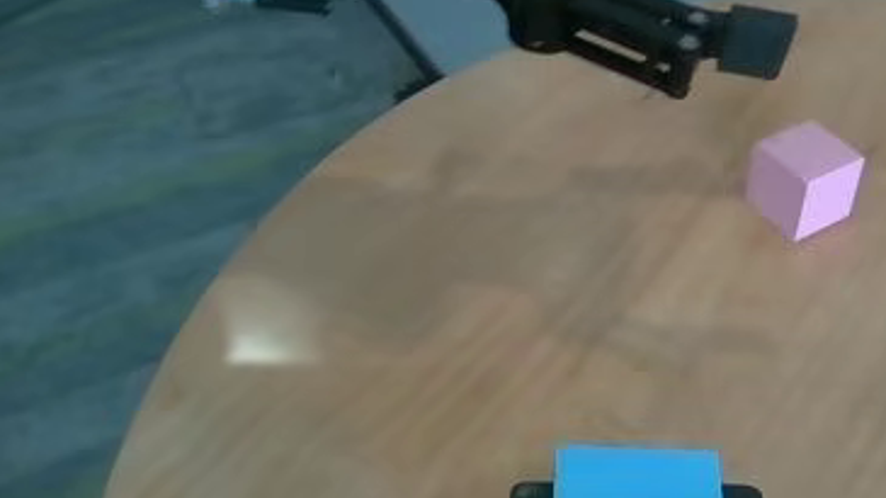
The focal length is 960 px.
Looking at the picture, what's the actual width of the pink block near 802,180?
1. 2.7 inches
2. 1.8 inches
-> 2
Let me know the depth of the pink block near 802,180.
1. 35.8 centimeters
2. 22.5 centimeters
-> 1
